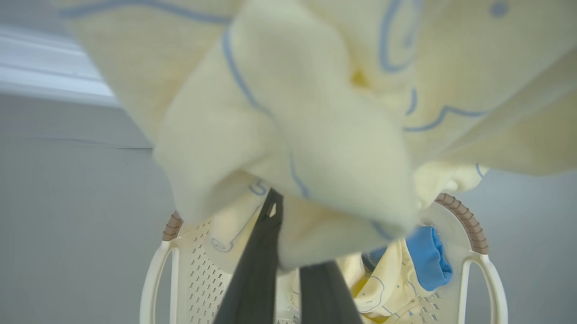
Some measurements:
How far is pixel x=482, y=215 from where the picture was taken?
Around 37.8 cm

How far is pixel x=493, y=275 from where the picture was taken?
Around 16.1 cm

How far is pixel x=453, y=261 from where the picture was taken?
Around 19.5 cm

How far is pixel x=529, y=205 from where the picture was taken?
Around 38.8 cm

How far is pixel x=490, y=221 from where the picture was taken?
Around 38.0 cm

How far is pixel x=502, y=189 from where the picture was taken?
Around 38.6 cm

